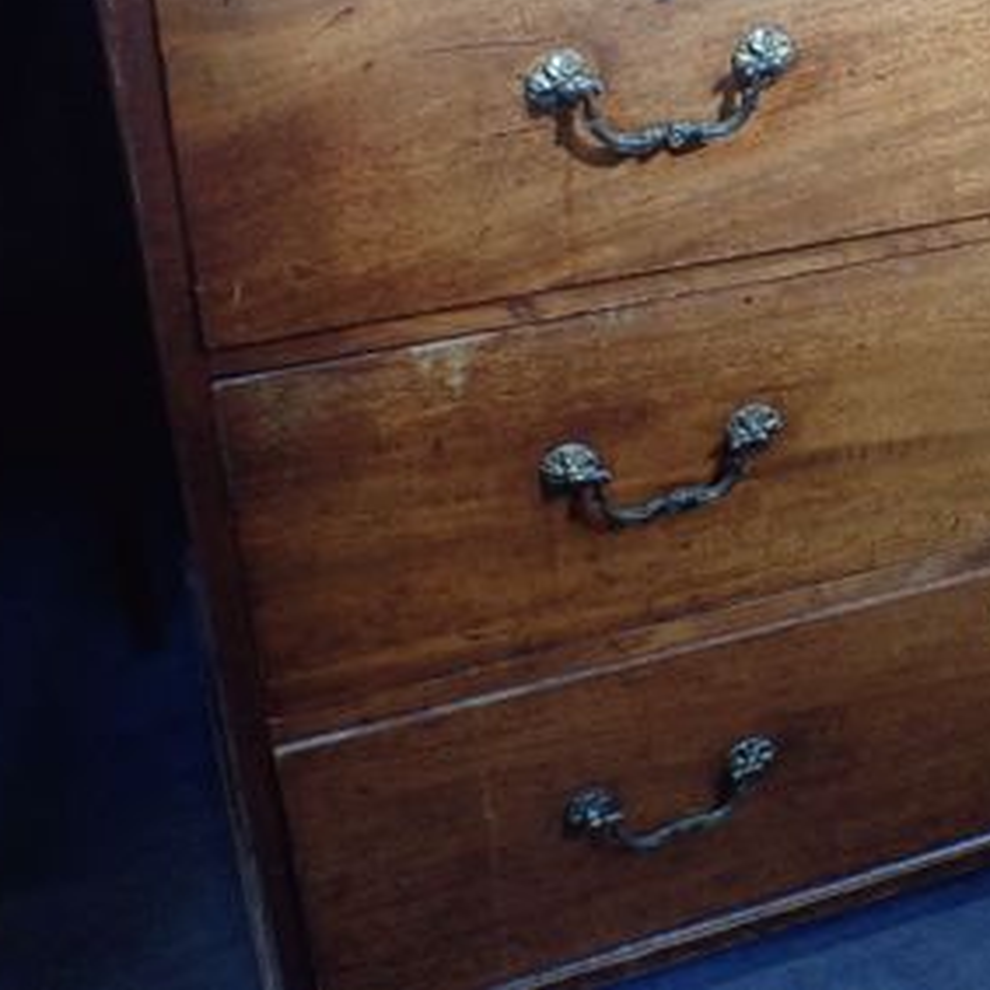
**Question:** How far back from the lens is the brass handle loop @ column 655, row 138? No need to be exact.
**Answer:** about 1.7 m

